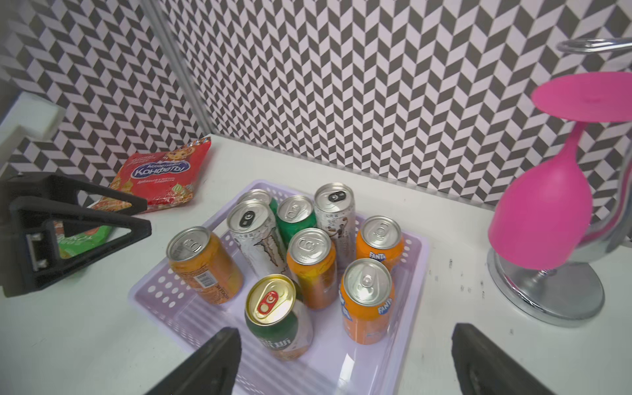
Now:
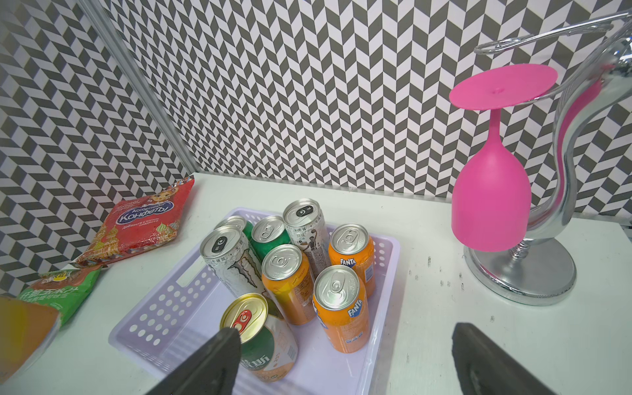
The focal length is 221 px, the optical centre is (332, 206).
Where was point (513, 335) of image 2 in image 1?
[530, 350]
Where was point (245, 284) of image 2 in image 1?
[267, 262]
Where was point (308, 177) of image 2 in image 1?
[329, 156]
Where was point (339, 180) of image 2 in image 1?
[361, 164]
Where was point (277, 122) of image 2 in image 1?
[306, 94]
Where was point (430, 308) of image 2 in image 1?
[448, 311]
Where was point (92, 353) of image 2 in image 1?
[106, 304]
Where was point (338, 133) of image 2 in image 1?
[370, 115]
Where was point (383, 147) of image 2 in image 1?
[415, 137]
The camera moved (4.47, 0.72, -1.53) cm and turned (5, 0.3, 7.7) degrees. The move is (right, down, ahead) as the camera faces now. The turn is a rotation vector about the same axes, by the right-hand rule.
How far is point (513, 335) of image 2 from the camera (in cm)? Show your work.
Match in image 1: (530, 350)
Lens distortion: small, but non-square pixels can throw off triangulation
Depth by eye ≈ 29.8 cm
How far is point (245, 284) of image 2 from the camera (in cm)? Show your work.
Match in image 1: (267, 262)
Lens distortion: small
Corrected for the turn = (267, 262) rotated by (-5, -0.3, -7.7) degrees = (274, 292)
Parallax in x = 274 - 245 = 29 px
Pixels from centre = 274 - 332 = -58 px
Depth = (focal length × move right - pixels from centre × move ahead) / parallax = (221 × 4.47 - (-58) × (-1.53)) / 29 = (987.87 - 88.74) / 29 = 899.13 / 29 = 31.0 cm
